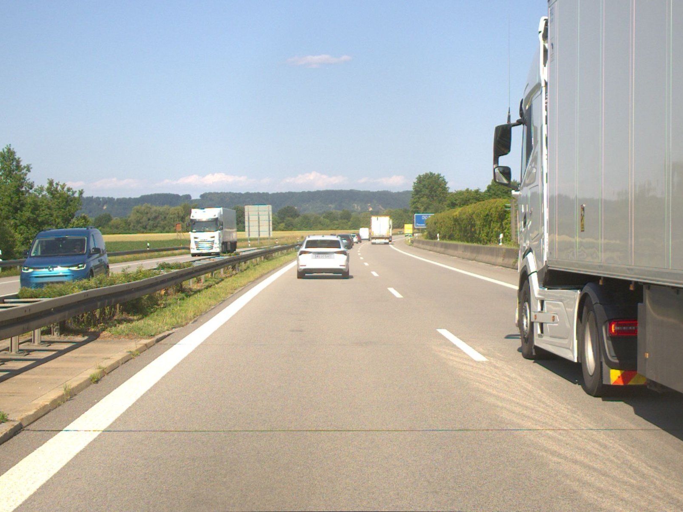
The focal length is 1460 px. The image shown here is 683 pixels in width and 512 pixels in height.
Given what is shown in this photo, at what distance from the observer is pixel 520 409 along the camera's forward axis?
40.7 ft

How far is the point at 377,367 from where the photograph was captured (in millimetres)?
16231

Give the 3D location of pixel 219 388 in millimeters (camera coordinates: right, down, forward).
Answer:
(-1155, 1247, 13888)

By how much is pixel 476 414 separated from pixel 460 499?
12.8 ft

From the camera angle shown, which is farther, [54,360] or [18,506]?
[54,360]

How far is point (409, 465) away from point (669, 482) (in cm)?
166

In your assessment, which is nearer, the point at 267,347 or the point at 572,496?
the point at 572,496

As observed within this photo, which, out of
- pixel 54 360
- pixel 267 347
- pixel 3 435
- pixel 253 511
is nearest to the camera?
pixel 253 511

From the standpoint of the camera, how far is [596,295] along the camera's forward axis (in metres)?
13.7

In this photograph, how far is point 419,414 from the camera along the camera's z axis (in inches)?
473

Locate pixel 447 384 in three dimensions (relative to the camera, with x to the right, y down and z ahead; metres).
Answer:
(1.04, 1.25, 14.32)

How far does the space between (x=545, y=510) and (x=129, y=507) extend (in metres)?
2.26

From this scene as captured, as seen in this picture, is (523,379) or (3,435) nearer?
(3,435)

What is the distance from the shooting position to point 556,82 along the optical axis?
52.2ft

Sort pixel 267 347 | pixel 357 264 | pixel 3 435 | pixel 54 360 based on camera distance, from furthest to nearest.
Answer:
pixel 357 264 > pixel 267 347 > pixel 54 360 > pixel 3 435

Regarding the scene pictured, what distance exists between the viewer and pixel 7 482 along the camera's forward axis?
28.5 ft

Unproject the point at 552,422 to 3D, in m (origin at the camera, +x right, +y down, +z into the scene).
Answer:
(1.67, 1.31, 11.57)

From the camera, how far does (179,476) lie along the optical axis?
8.96 m

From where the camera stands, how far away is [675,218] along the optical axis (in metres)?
10.4

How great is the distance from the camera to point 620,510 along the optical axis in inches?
311

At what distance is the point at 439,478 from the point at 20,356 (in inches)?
328

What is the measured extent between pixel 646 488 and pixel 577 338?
5990 millimetres

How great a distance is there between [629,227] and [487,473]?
3460mm
